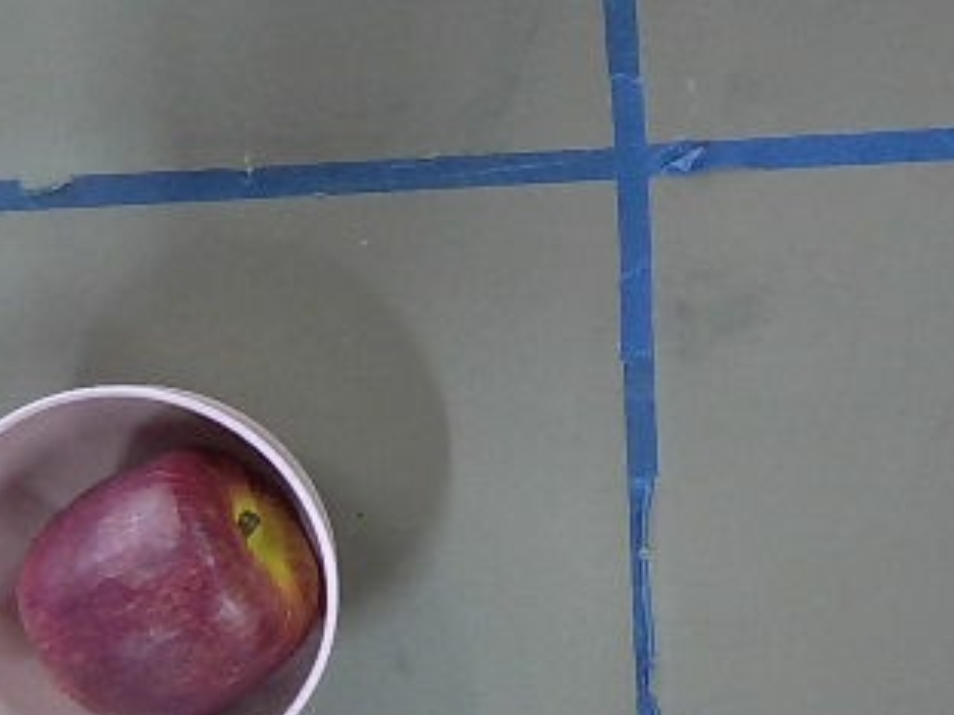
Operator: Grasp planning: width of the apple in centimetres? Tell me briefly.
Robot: Somewhere near 7.9 cm.
